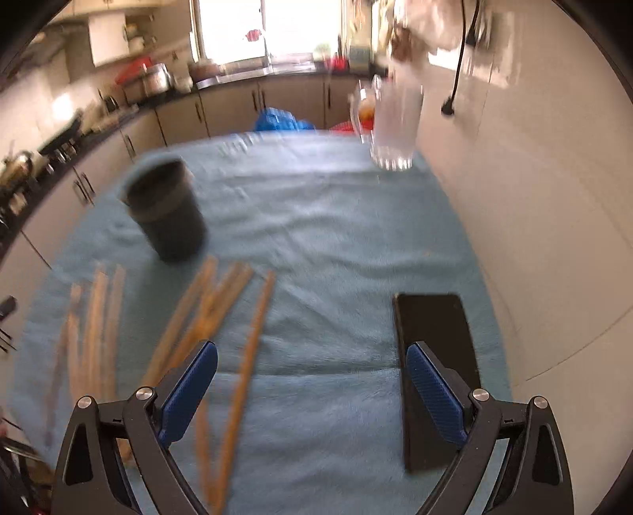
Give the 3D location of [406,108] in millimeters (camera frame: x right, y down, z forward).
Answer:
(149, -260, 298)

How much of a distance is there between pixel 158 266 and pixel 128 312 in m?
0.07

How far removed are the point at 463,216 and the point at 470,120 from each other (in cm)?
23.3

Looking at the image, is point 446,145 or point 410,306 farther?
point 446,145

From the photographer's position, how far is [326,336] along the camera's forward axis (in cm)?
20.2

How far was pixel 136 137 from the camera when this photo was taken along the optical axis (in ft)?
3.22

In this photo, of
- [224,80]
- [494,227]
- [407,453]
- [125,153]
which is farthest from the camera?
[224,80]

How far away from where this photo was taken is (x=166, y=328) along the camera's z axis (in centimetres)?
20.5

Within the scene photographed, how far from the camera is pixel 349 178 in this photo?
0.35 m

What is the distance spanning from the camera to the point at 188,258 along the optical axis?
26.0cm

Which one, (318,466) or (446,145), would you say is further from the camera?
(446,145)

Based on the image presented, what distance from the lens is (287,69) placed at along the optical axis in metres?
1.06

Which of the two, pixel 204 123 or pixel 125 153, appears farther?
pixel 204 123

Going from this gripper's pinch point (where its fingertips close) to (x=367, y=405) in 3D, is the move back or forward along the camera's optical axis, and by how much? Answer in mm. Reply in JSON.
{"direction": "forward", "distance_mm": 35}

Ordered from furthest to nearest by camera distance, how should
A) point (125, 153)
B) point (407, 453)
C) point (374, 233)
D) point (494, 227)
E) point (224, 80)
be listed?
point (224, 80), point (125, 153), point (494, 227), point (374, 233), point (407, 453)

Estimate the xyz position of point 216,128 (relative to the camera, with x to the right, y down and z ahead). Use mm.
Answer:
(-599, -905, 1232)

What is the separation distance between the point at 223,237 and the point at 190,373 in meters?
0.22

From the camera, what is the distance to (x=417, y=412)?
0.493ft

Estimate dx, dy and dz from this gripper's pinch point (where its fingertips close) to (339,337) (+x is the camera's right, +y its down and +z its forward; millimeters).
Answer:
(22, 18, 72)

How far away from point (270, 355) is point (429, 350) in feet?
0.44

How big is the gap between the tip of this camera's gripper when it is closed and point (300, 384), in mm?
70

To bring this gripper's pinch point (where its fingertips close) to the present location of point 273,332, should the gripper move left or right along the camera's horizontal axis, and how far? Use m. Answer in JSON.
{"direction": "left", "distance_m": 0.035}

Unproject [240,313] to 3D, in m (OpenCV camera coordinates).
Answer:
(-0.067, 0.037, 0.217)

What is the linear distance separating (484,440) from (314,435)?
5.39 inches

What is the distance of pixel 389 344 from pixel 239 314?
13.7cm

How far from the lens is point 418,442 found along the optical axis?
13.5 centimetres

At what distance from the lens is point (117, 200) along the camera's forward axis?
363 millimetres
